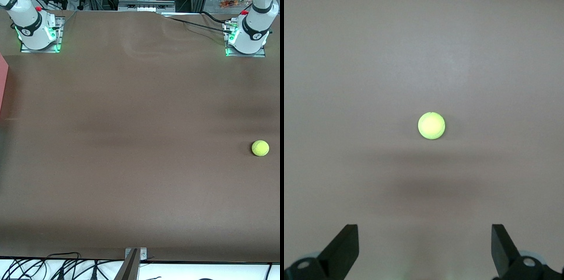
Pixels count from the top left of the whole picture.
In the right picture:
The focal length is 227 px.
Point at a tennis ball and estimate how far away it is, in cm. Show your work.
Position in the image: (430, 126)
Endpoints: (417, 125), (445, 125)
Apparent size = 445 − 417 = 28 px
Real size ≈ 6.7 cm
Distance = focal length × real size ÷ apparent size = 227 × 6.7 ÷ 28 = 54.3 cm
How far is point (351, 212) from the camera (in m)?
0.622
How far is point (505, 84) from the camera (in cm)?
56.2
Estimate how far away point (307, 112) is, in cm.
57.4
